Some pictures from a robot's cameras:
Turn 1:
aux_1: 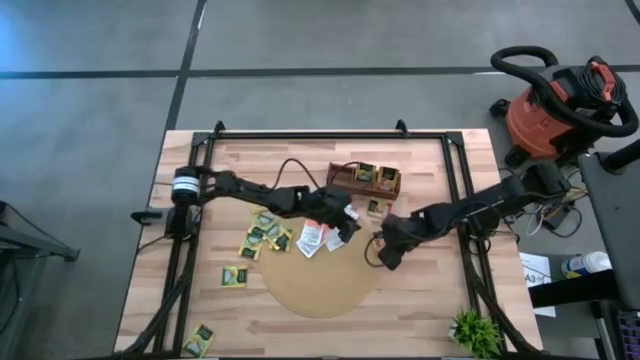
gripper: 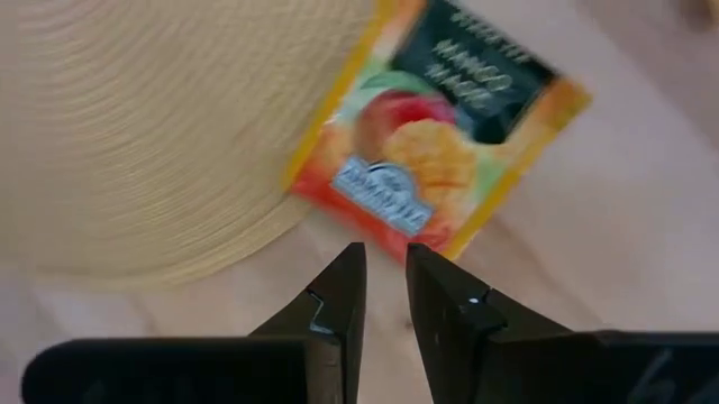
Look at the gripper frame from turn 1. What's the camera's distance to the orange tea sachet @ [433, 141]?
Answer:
11.1 cm
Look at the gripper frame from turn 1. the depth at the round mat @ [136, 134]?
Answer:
14.6 cm
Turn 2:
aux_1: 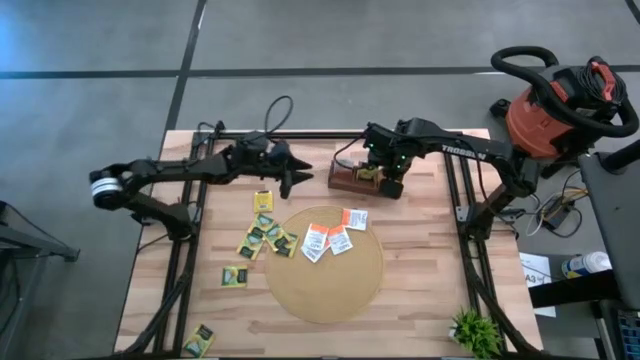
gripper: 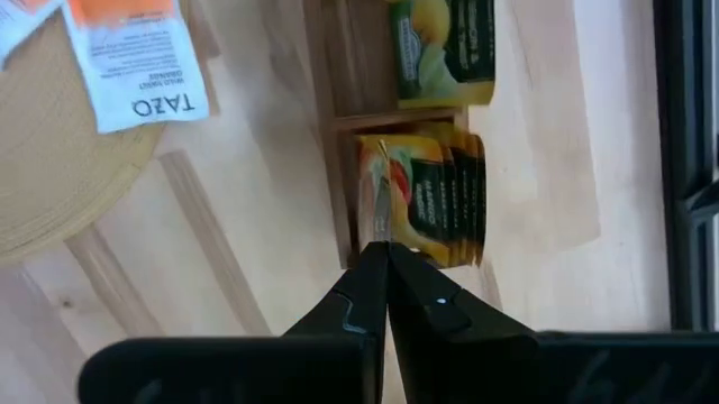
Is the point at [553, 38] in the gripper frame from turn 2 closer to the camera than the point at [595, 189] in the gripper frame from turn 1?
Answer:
no
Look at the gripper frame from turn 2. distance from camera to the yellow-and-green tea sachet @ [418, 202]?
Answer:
19.0 cm
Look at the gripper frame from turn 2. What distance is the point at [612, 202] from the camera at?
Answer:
27.3 cm
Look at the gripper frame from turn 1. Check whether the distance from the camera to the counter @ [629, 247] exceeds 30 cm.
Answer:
no
